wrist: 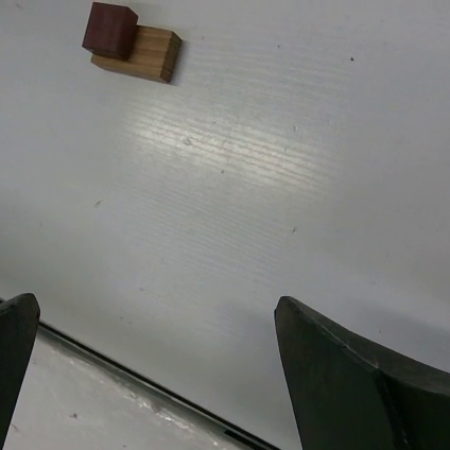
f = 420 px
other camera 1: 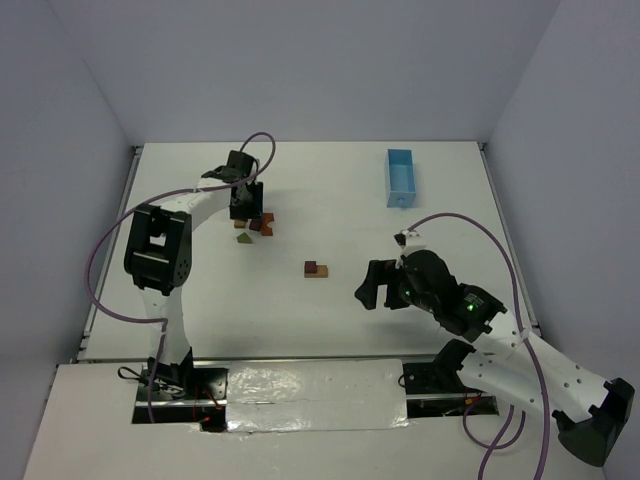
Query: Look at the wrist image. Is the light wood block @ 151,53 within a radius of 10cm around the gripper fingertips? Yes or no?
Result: no
